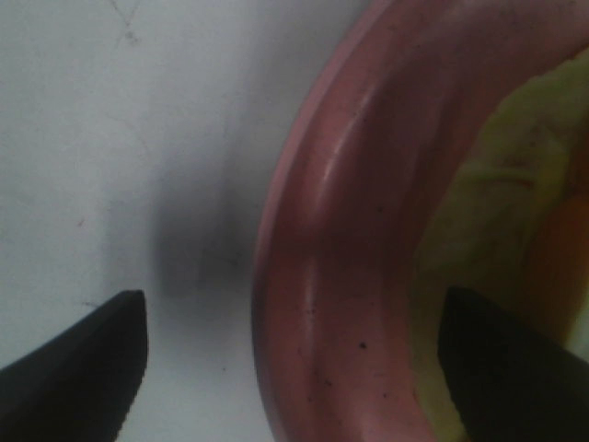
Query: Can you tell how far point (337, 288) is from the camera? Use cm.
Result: In camera coordinates, point (337, 288) has a depth of 13.2 centimeters.
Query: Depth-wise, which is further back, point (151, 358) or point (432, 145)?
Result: Of point (151, 358) and point (432, 145), the one farther from the camera is point (151, 358).
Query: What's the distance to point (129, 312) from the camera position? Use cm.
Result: In this image, the depth of point (129, 312) is roughly 10.5 centimeters.
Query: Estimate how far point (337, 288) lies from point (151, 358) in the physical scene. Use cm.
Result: The vector from point (151, 358) to point (337, 288) has a length of 6.4 centimeters.
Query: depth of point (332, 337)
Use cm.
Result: From the viewpoint of this photo, point (332, 337) is 13.3 centimeters away.
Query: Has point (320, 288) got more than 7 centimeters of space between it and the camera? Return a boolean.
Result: true
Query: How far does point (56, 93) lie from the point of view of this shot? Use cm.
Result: Point (56, 93) lies at roughly 12.7 centimeters from the camera.
